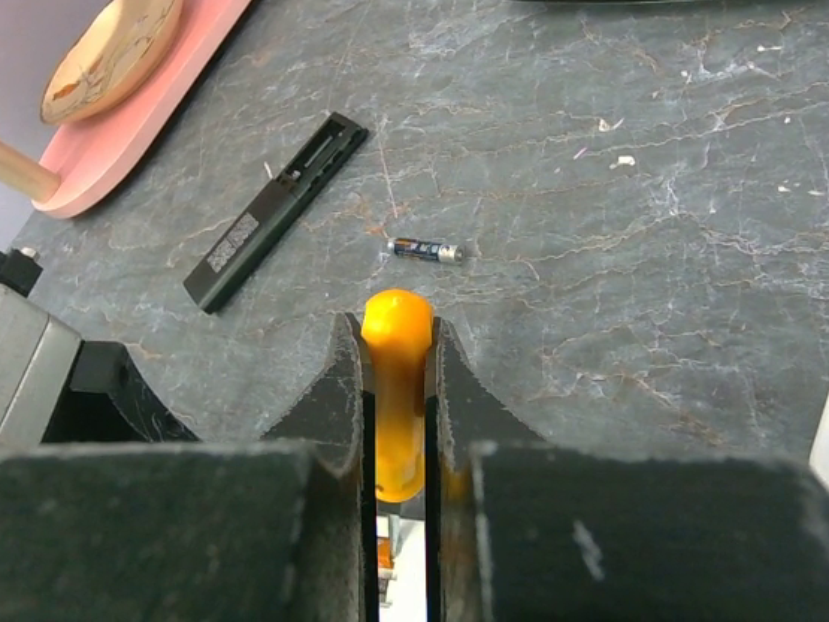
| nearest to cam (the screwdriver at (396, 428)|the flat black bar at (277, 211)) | screwdriver |
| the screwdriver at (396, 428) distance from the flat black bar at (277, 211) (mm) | 248 |
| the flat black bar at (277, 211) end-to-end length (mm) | 148 |
